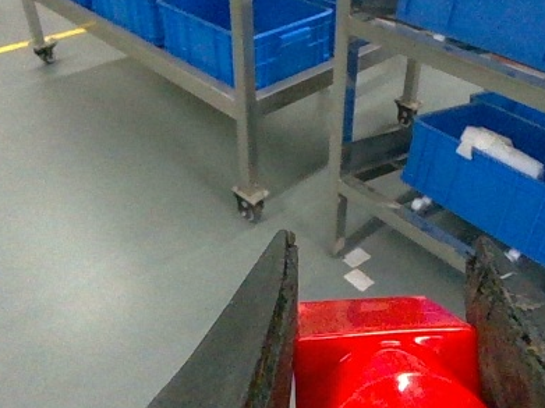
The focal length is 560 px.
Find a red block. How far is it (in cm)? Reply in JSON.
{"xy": [388, 376], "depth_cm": 8.4}
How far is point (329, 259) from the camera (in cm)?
151.4
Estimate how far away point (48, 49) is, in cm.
250.8
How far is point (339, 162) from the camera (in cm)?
133.9
